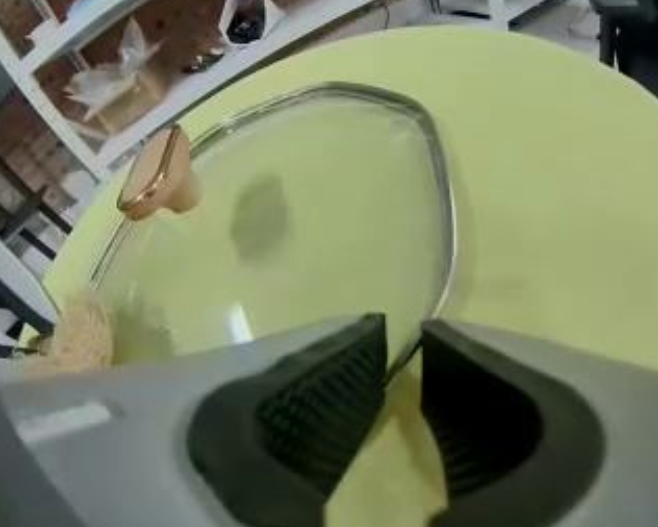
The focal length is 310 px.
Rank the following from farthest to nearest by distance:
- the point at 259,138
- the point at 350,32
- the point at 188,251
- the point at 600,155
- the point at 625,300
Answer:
the point at 350,32, the point at 259,138, the point at 188,251, the point at 600,155, the point at 625,300

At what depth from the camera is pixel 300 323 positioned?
164 mm

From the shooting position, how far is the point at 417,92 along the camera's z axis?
8.01 inches

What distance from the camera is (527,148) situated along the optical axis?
0.450 feet

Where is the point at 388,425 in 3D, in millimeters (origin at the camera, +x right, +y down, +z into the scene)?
(19, 60, 115)

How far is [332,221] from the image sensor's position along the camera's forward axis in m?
0.177

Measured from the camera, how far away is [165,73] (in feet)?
3.966

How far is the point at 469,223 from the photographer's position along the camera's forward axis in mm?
136

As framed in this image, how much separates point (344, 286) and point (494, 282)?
6.8 centimetres

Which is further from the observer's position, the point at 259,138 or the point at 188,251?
the point at 259,138

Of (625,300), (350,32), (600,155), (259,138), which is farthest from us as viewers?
(350,32)

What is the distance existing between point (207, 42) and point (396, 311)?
1834 millimetres

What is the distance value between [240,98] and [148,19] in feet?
5.011

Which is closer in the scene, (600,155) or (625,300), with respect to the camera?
(625,300)

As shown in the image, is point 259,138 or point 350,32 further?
point 350,32

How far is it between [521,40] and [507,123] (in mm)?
116

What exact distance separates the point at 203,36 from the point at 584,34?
2.186m

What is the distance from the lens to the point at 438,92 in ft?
0.636

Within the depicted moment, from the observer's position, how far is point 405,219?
153 mm

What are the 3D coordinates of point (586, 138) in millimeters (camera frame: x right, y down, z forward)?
(135, -58, 121)

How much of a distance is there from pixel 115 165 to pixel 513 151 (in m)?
1.536

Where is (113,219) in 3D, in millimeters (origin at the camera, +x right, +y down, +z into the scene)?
(-224, -32, 309)

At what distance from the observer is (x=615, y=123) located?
0.114 m
